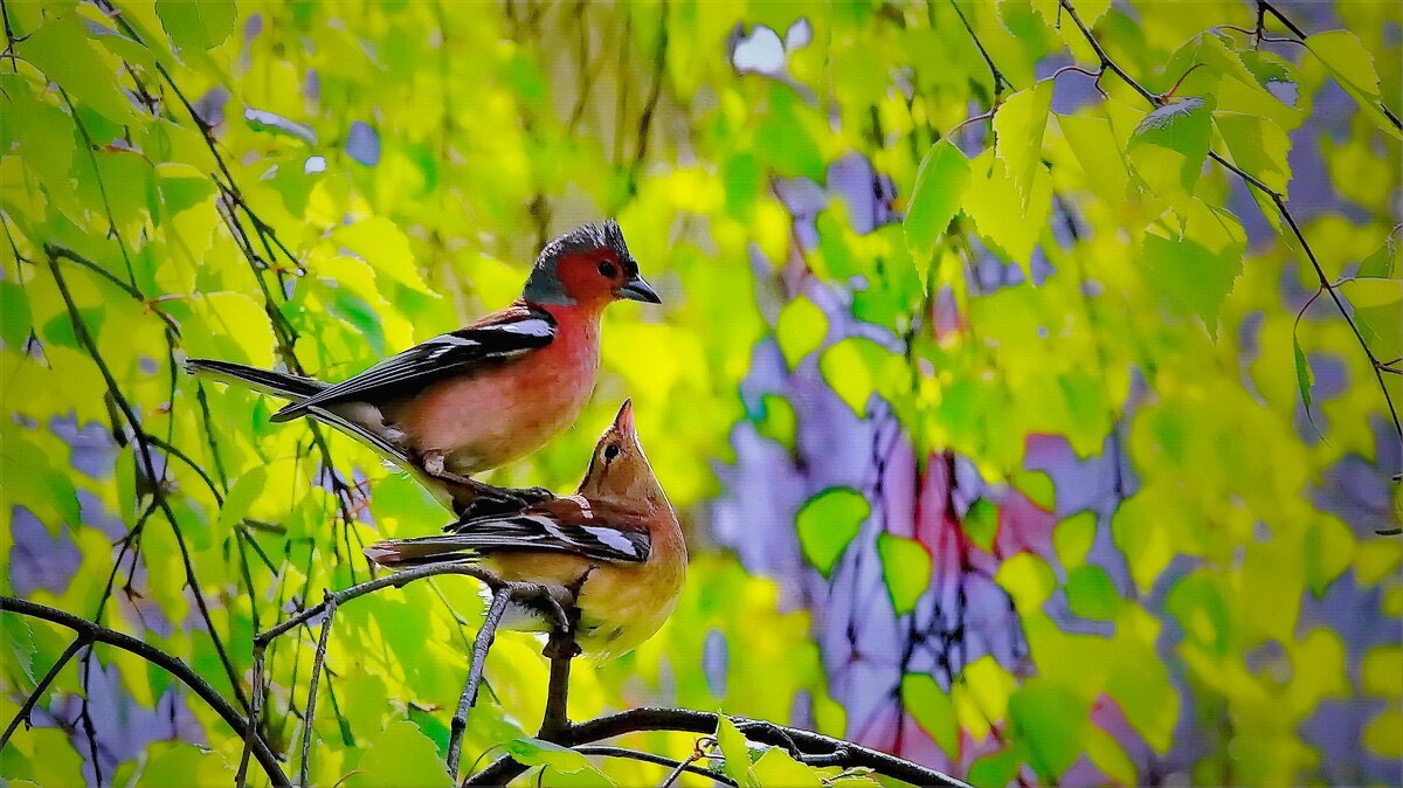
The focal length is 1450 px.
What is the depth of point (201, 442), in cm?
45.8
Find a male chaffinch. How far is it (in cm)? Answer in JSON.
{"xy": [477, 374], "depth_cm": 42.5}
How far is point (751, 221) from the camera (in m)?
0.48
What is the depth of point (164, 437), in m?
0.46
